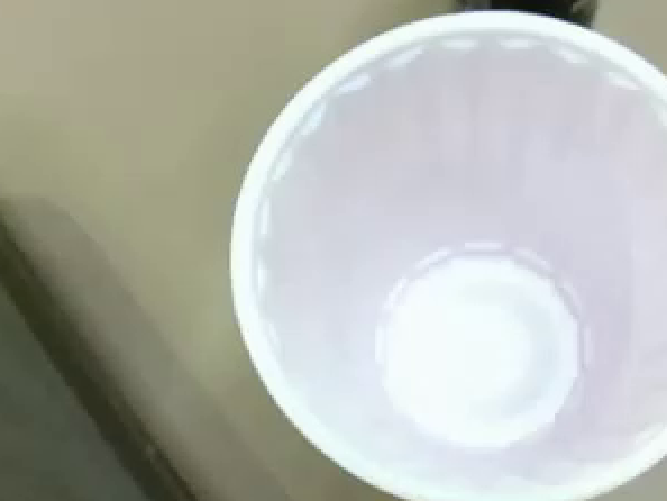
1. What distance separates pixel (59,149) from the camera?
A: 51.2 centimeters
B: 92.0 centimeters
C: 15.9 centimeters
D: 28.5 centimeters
D
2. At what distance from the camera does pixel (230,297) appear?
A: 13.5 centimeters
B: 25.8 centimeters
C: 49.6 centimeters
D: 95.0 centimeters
B
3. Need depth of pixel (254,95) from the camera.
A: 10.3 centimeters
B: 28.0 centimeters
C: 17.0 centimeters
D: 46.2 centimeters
B
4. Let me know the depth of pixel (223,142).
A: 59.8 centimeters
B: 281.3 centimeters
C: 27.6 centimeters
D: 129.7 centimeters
C
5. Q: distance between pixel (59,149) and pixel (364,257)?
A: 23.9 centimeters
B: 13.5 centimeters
B
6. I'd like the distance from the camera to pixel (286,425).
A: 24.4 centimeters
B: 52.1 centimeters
A
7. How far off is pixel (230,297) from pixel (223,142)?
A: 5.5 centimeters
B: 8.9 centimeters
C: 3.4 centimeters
A
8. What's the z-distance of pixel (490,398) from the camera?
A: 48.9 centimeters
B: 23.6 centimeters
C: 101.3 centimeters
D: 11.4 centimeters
B
